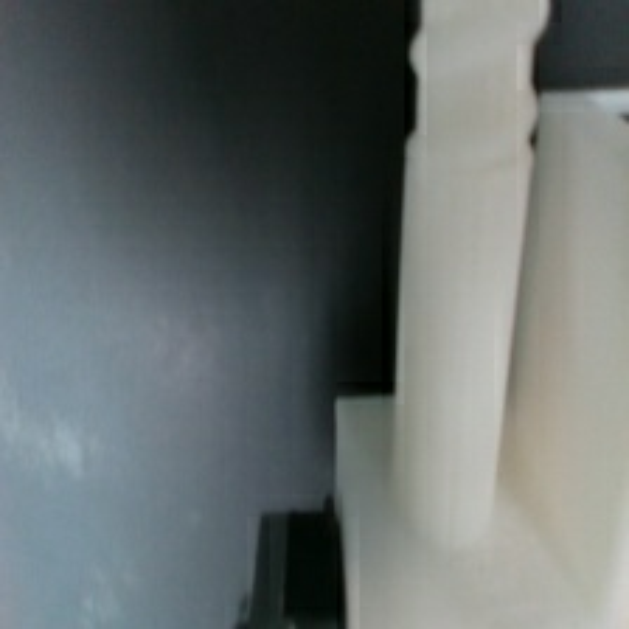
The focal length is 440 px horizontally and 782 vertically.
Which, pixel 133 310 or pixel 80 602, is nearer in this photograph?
pixel 133 310

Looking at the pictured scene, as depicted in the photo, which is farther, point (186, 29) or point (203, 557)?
point (203, 557)

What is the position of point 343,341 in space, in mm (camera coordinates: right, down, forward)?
(5, 4, 87)

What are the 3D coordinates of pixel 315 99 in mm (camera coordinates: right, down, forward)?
(-1, -20, 75)

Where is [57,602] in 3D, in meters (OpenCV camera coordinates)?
(-0.064, 0.040, 0.108)

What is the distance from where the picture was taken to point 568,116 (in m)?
0.064

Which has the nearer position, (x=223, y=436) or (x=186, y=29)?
(x=186, y=29)

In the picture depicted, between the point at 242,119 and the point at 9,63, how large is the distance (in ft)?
0.130

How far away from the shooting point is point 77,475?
98 millimetres

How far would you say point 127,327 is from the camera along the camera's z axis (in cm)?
8.7

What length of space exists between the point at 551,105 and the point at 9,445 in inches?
4.37

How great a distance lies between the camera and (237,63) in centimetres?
7.4

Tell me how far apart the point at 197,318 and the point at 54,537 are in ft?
0.164

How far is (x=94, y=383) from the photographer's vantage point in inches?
3.59

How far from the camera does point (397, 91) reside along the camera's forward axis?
0.075 metres

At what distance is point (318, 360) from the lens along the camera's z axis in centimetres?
8.8

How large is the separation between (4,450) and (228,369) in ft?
0.171

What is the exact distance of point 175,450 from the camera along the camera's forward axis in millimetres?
95

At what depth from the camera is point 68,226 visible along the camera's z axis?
82 millimetres

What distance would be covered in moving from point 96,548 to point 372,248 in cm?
7.5

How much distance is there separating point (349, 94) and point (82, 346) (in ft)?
0.195
